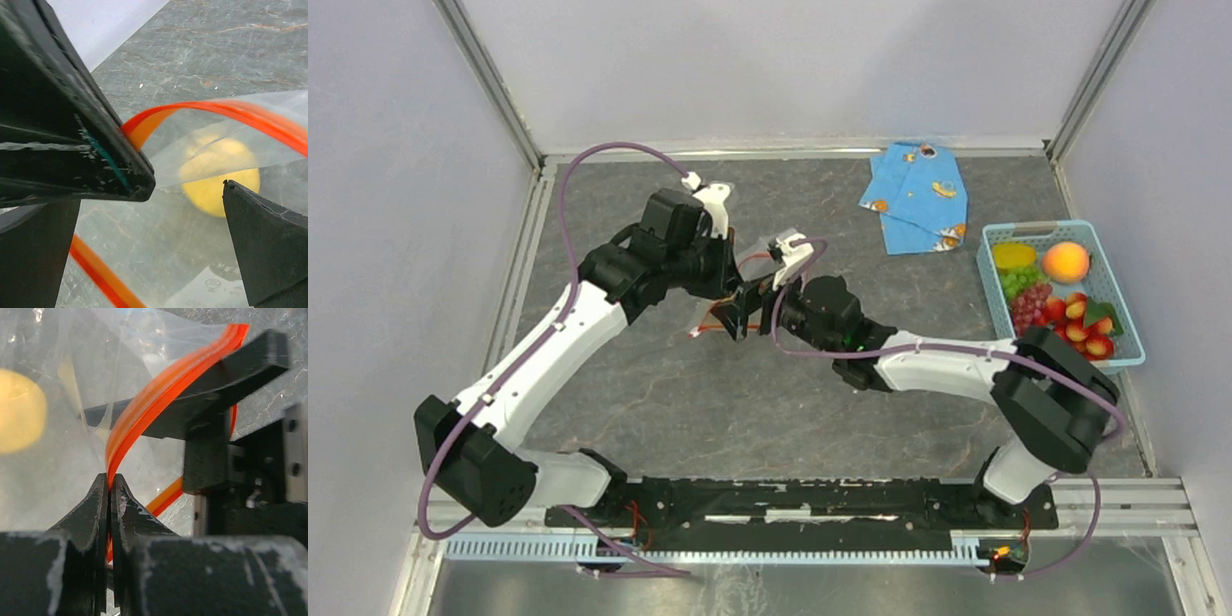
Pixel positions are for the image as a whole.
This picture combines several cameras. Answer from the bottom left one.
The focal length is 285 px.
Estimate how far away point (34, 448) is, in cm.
33.4
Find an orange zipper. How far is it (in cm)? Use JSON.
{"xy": [168, 376], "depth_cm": 12.9}
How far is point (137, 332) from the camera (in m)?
0.350
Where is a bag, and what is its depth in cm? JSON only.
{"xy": [22, 340], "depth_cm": 32.0}
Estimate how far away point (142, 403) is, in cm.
13.0
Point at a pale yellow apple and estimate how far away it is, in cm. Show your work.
Pixel: (1, 410)
Opposite edges: (1, 368), (1, 453)
Size in the image = 453 - 368 = 85 px
Real size ~ 9.6 cm
Distance = focal length * real size / size in the image = 285 * 9.6 / 85 = 32.2 cm
